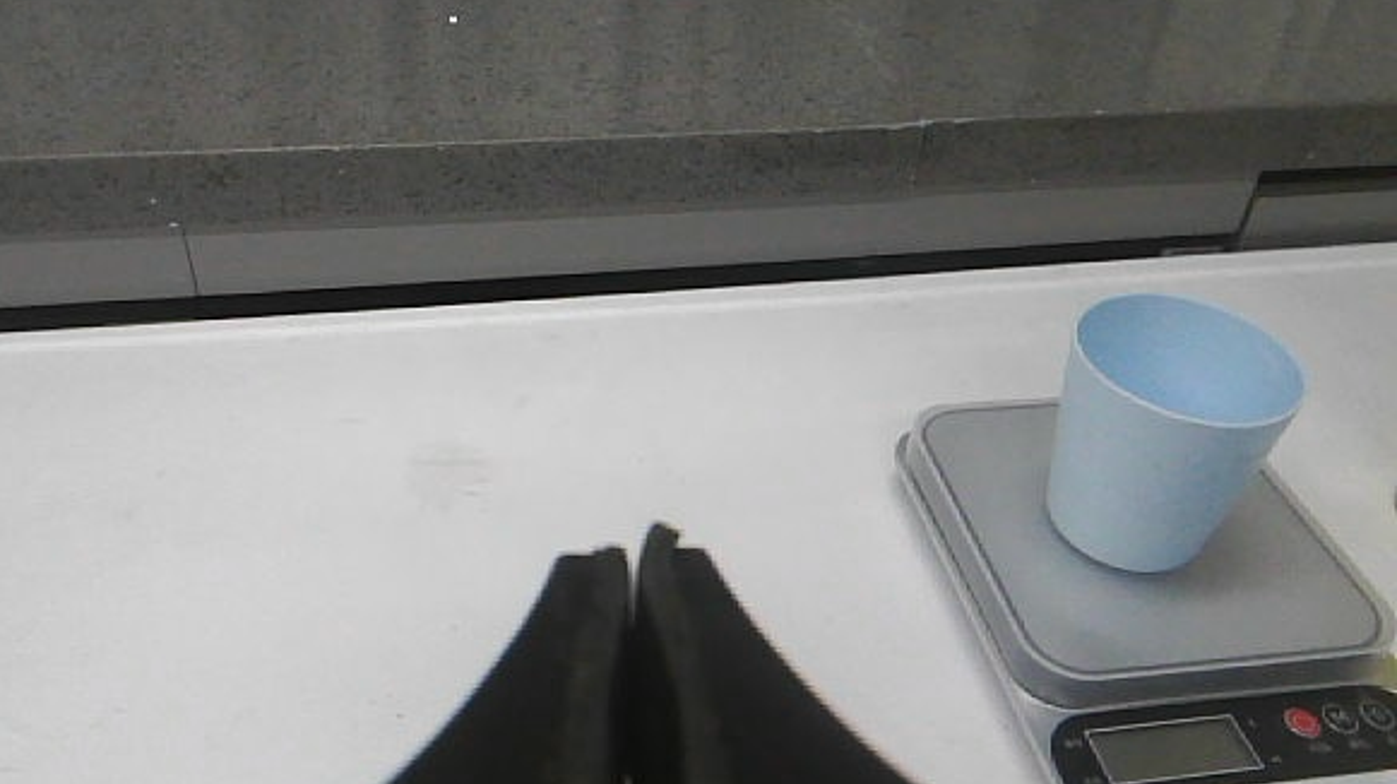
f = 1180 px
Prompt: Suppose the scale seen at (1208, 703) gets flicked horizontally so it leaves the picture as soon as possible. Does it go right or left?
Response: right

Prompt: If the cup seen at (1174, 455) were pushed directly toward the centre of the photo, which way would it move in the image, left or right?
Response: left

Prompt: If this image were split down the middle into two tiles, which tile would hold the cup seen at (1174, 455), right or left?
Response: right

